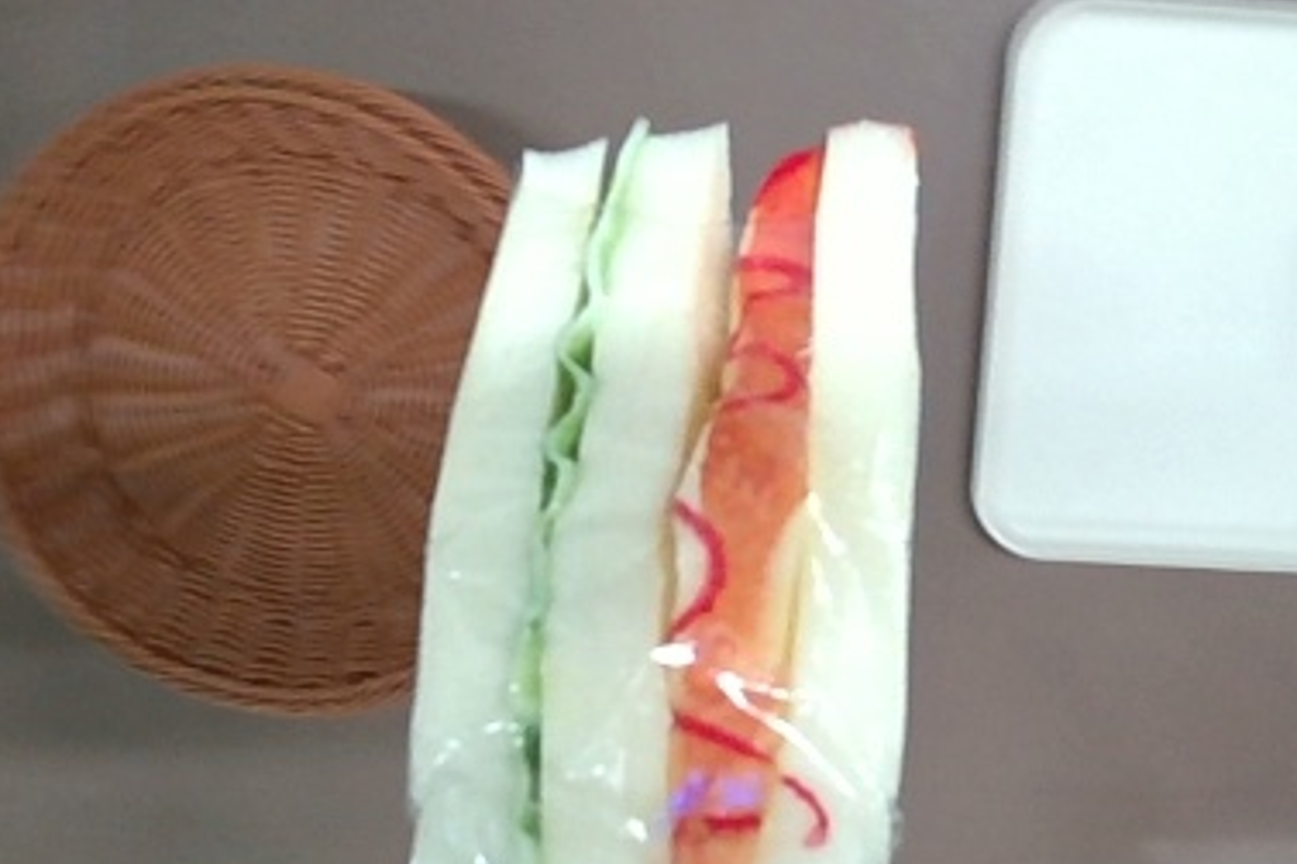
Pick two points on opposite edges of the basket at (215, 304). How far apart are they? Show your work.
True size: about 28.6 cm
Opposite edges: (145, 674), (267, 67)
Size in pixels = sqrt((267 - 145)^2 + (674 - 67)^2) = 619 px
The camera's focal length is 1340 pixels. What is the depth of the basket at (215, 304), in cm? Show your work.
Distance from the camera = focal length * true size / size in pixels = 1340 * 28.6 / 619 = 61.9 cm
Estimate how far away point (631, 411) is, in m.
0.147
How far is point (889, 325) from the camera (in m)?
0.154
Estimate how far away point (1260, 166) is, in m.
0.625
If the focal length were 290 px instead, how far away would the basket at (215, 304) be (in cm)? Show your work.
Distance from the camera = focal length * true size / size in pixels = 290 * 28.6 / 619 = 13.4 cm
